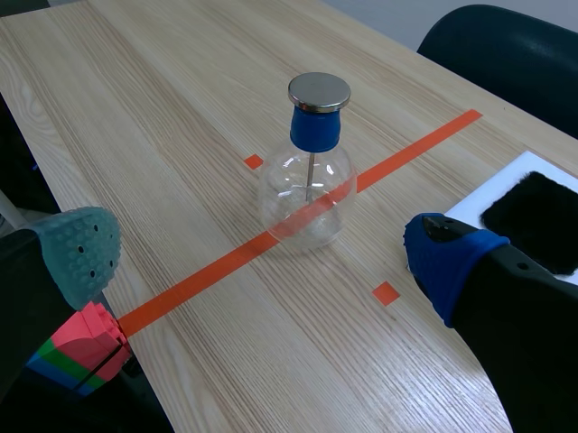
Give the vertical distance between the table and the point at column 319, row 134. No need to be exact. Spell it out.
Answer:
Five inches
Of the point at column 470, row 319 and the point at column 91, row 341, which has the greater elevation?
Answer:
The point at column 470, row 319
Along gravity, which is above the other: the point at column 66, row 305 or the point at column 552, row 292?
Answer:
The point at column 552, row 292
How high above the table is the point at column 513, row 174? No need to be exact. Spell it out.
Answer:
Three inches
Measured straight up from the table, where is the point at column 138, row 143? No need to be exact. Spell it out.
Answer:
Zero inches
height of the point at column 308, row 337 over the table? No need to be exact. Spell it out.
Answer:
Zero inches
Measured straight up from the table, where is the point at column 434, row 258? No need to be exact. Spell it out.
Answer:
Nine inches
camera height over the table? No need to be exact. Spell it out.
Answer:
Twelve inches
